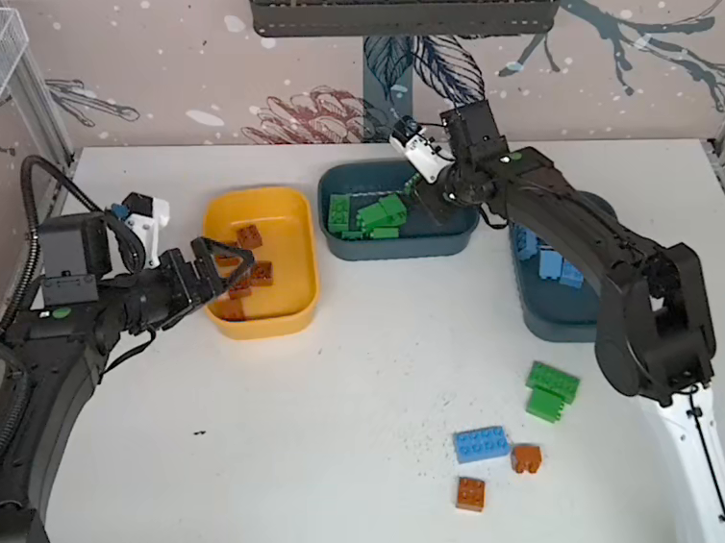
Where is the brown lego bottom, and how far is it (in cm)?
(471, 493), 84.0 cm
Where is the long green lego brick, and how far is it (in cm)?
(339, 204), 114.4 cm
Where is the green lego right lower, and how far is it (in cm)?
(543, 405), 92.6 cm
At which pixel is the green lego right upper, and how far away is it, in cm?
(551, 380), 94.2 cm
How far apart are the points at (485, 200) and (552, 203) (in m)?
0.092
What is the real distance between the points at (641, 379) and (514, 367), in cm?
33.7
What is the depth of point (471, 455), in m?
0.879
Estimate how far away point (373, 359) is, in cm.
97.9
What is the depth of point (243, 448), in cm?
90.3
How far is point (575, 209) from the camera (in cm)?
72.1
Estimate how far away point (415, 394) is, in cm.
94.6
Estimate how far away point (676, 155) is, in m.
1.253
